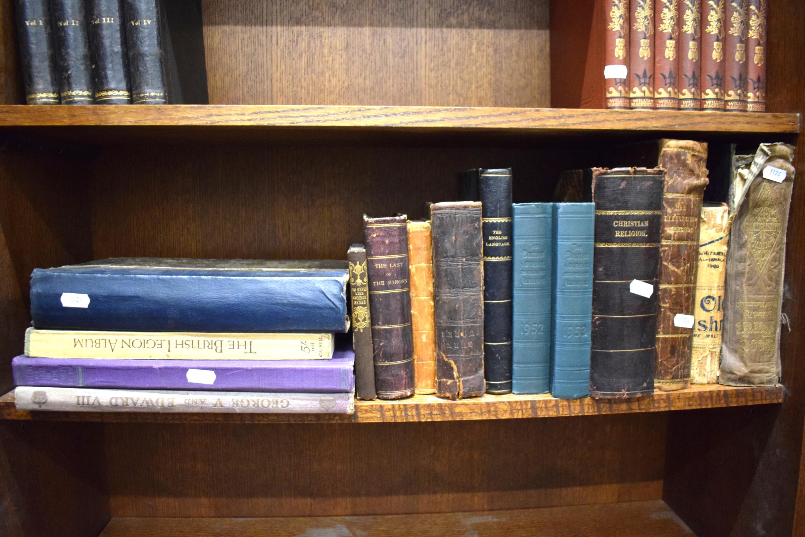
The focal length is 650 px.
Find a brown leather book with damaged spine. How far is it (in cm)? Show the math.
Position in the image: (678, 258)
Opposite edges: (671, 389), (686, 140)
Size in pixels = √((686 - 671)² + (389 - 140)²) = 249 px
True size ≈ 22.2 cm
Distance from the camera = focal length · true size / size in pixels = 650 · 22.2 / 249 = 58.0 cm
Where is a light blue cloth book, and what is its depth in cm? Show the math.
Position in the image: (572, 299)
Opposite edges: (570, 398), (575, 203)
Size in pixels = √((575 - 570)² + (398 - 203)²) = 195 px
True size ≈ 17.1 cm
Distance from the camera = focal length · true size / size in pixels = 650 · 17.1 / 195 = 57.0 cm
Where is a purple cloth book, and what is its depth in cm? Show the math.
Position in the image: (190, 373)
Opposite edges: (14, 373), (354, 375)
Size in pixels = √((354 - 14)² + (375 - 373)²) = 340 px
True size ≈ 28.8 cm
Distance from the camera = focal length · true size / size in pixels = 650 · 28.8 / 340 = 55.1 cm
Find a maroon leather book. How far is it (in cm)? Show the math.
Position in the image: (458, 298)
Opposite edges: (456, 201), (461, 398)
Size in pixels = √((461 - 456)² + (398 - 201)²) = 197 px
True size ≈ 17.1 cm
Distance from the camera = focal length · true size / size in pixels = 650 · 17.1 / 197 = 56.4 cm
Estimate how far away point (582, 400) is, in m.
0.584
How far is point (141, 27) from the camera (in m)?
0.553
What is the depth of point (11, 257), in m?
0.578
